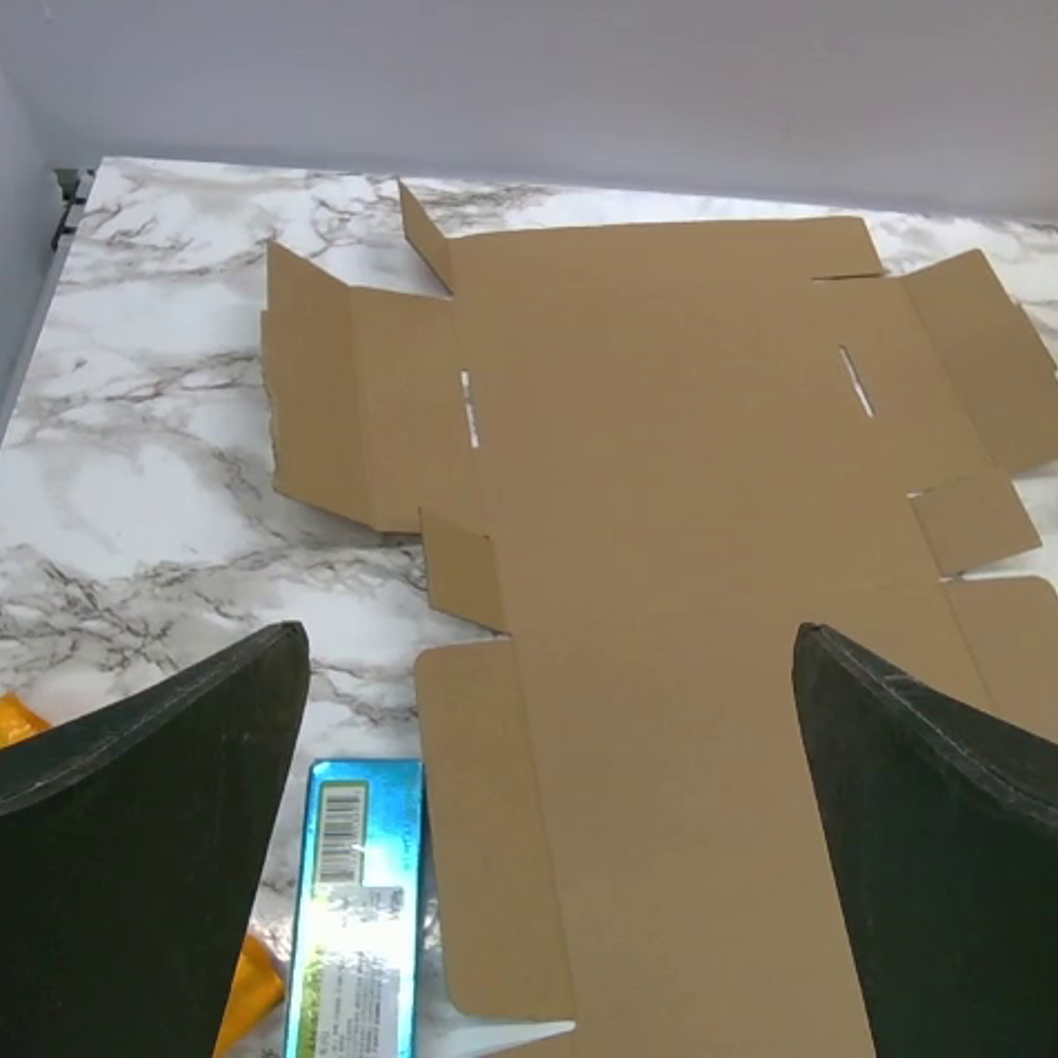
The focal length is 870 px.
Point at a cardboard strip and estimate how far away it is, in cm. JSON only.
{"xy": [505, 952], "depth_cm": 37.7}
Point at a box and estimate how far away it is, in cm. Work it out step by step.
Pixel: (358, 892)
Edge pixels: (297, 905), (419, 913)
Apparent size = sqrt((419 - 297)**2 + (913 - 905)**2) = 122 px
True size ~ 4.8 cm
Depth = focal length * true size / apparent size = 870 * 4.8 / 122 = 34.2 cm
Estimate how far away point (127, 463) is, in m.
0.479
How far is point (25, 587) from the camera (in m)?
0.437
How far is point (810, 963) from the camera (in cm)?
39.2
